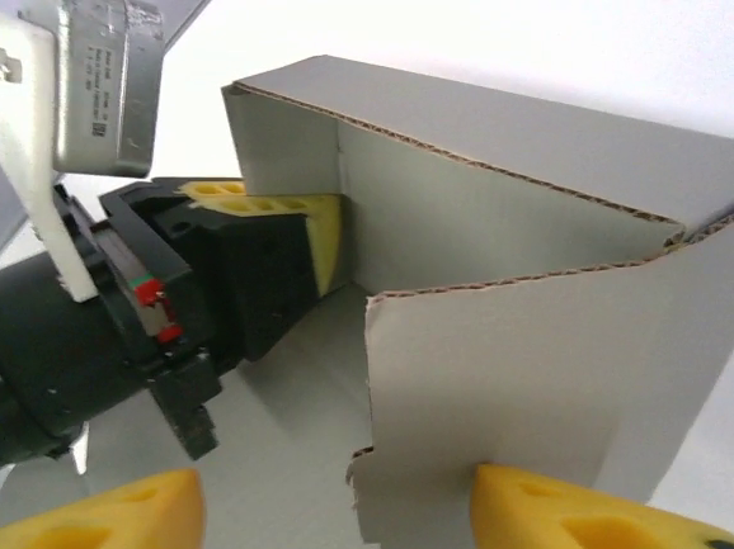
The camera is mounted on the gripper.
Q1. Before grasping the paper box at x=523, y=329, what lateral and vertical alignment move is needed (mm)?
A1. right 31 millimeters, up 33 millimeters

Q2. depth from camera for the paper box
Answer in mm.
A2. 83 millimeters

